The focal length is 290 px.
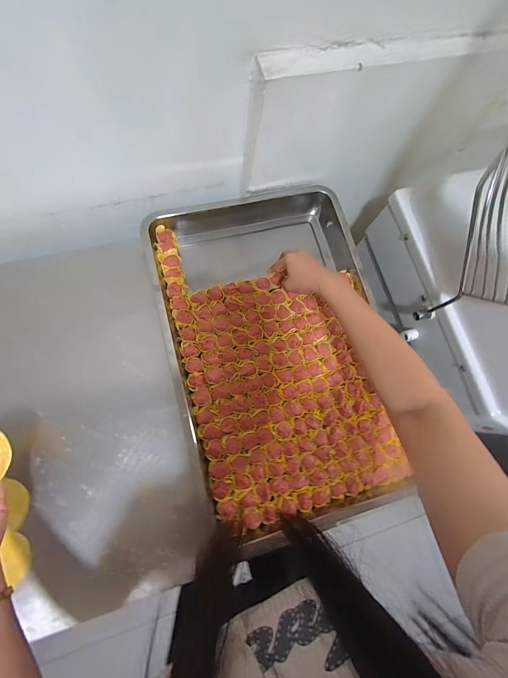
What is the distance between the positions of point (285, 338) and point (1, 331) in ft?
1.71

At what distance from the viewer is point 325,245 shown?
24.03 inches

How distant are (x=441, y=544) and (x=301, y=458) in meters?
0.25

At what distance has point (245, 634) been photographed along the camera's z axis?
21.6cm

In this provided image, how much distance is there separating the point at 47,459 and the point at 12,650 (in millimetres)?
225

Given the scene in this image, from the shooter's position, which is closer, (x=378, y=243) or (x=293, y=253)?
(x=293, y=253)

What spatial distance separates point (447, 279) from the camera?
527 millimetres

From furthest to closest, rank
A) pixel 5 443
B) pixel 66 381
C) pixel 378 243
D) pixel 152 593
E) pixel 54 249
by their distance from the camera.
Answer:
pixel 378 243, pixel 54 249, pixel 66 381, pixel 152 593, pixel 5 443

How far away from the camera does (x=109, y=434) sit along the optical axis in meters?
0.48

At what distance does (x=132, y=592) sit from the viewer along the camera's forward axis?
42.8 centimetres

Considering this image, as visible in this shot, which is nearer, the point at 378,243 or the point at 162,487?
the point at 162,487

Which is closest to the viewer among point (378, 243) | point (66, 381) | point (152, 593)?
point (152, 593)

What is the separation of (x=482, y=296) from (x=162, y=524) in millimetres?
612

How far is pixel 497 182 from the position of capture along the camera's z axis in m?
0.39

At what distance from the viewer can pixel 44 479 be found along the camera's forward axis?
446 millimetres

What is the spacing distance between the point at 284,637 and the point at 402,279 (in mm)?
601

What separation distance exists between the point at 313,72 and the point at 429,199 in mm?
297

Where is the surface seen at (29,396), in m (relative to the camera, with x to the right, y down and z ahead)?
(-0.393, 0.101, 0.485)

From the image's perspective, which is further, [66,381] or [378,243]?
[378,243]

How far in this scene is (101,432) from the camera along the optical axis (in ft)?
1.56

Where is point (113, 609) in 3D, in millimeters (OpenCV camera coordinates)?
(-213, 407, 417)

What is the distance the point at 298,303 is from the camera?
54.2 cm

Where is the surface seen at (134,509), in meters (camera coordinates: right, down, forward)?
(-0.198, 0.282, 0.463)
